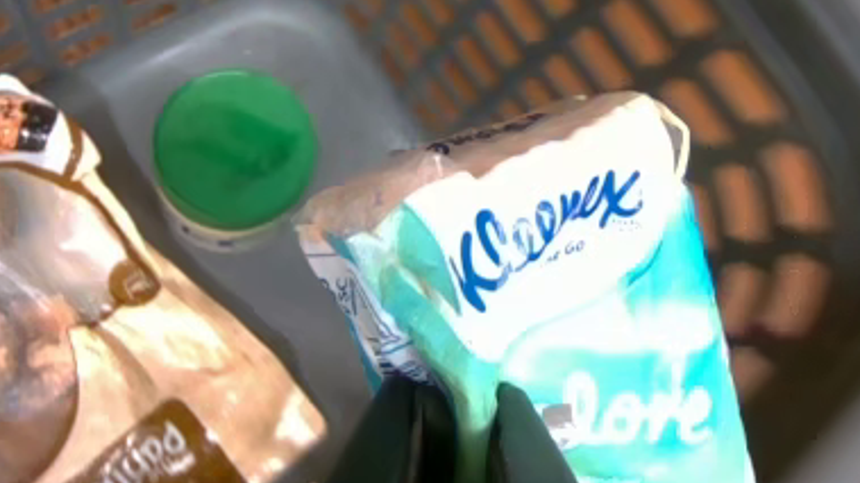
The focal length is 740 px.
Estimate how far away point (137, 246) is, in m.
0.342
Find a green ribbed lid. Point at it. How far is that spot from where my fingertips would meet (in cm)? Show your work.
Where the fingertips would meet: at (450, 422), depth ≈ 9.5 cm
Green ribbed lid: at (234, 139), depth ≈ 29.8 cm
Ahead = object depth − fingertip depth = 29.8 − 9.5 = 20.3 cm
Right of the fingertips ≈ -8.9 cm
Down from the fingertips ≈ -4.3 cm
Distance = √(ahead² + right² + down²) = √(20.3² + (-8.9)² + (-4.3)²) = 22.6 cm
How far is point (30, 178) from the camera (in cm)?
32.8
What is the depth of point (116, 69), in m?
0.370
